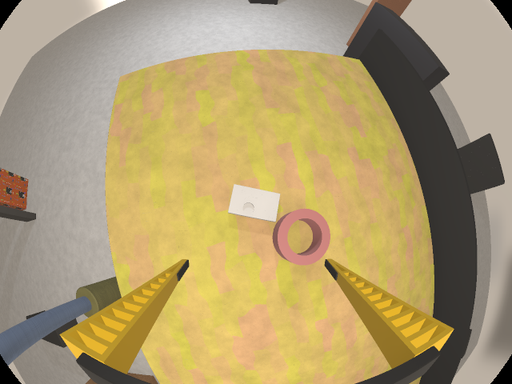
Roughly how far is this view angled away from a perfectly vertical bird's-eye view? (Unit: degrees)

around 14 degrees

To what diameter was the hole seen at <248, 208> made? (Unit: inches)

around 1 inch

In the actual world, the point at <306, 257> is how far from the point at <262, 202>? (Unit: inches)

around 6 inches

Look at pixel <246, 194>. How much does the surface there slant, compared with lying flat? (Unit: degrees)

around 0 degrees

